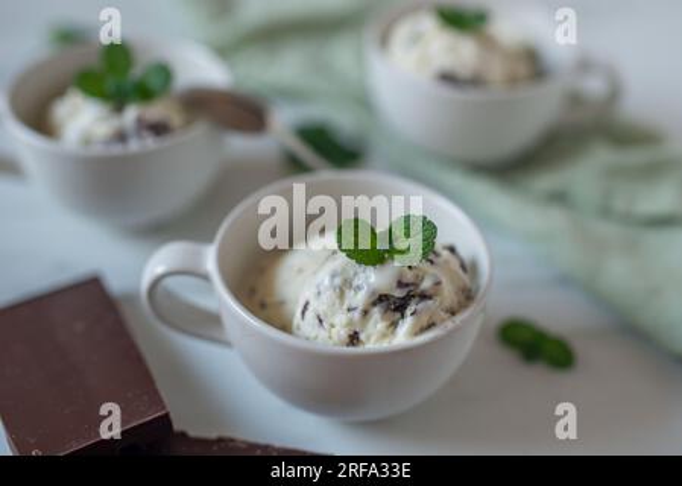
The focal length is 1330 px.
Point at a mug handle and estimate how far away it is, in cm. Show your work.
Pixel: (172, 302)
Edge pixels: (163, 246), (201, 337)
Apparent size = √((201 − 163)² + (337 − 246)²) = 99 px
Real size ≈ 3.9 cm
Depth = focal length × real size ÷ apparent size = 1330 × 3.9 ÷ 99 = 52.4 cm
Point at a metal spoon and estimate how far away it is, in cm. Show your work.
Pixel: (248, 119)
Edge pixels: (184, 90), (330, 164)
Apparent size = √((330 − 184)² + (164 − 90)²) = 164 px
Real size ≈ 7.5 cm
Depth = focal length × real size ÷ apparent size = 1330 × 7.5 ÷ 164 = 60.8 cm
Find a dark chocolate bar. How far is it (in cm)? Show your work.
Pixel: (217, 447)
Edge pixels: (157, 445), (309, 453)
Apparent size = √((309 − 157)² + (453 − 445)²) = 152 px
Real size ≈ 5.8 cm
Depth = focal length × real size ÷ apparent size = 1330 × 5.8 ÷ 152 = 50.8 cm
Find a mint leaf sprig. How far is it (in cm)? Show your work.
Pixel: (388, 242)
Edge pixels: (337, 242), (435, 239)
Apparent size = √((435 − 337)² + (242 − 239)²) = 98 px
Real size ≈ 3.6 cm
Depth = focal length × real size ÷ apparent size = 1330 × 3.6 ÷ 98 = 48.9 cm
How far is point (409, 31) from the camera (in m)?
0.663
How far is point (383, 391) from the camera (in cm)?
48.8
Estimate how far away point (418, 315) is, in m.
0.488
